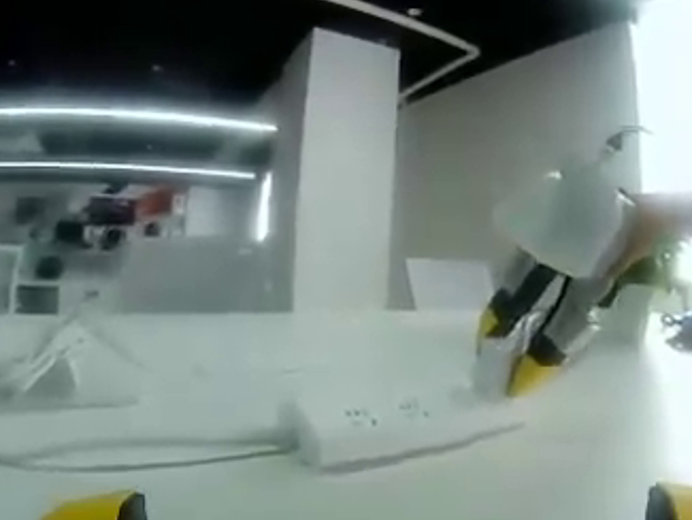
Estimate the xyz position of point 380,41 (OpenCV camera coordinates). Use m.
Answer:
(0.238, -1.699, 3.220)

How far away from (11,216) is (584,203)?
4734 mm

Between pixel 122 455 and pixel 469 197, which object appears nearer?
pixel 122 455

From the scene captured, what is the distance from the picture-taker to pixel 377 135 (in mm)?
3250

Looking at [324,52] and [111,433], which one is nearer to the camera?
[111,433]

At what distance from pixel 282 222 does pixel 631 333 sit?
2.740 metres

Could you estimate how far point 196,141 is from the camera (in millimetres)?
4299

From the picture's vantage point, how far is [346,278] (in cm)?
318.1

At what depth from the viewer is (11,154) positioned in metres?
3.552

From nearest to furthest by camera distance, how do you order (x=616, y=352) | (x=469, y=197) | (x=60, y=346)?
(x=60, y=346) → (x=616, y=352) → (x=469, y=197)

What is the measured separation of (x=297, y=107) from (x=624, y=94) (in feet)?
7.353

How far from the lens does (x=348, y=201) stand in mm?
3183

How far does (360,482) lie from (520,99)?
107.85 inches

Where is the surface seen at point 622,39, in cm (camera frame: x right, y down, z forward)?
(134.8, -112.3, 174.3)

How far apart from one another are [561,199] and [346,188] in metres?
2.934

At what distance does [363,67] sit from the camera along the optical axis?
3167 mm

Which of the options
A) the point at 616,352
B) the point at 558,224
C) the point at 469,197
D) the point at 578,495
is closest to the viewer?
the point at 578,495

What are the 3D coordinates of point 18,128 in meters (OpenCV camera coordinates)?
(-3.337, -1.336, 3.534)

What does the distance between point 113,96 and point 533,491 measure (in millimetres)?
4600

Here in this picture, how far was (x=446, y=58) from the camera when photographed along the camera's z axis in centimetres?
320.3

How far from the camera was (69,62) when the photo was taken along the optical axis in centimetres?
321.7

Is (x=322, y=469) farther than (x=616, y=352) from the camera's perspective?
No

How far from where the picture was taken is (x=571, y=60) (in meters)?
2.106
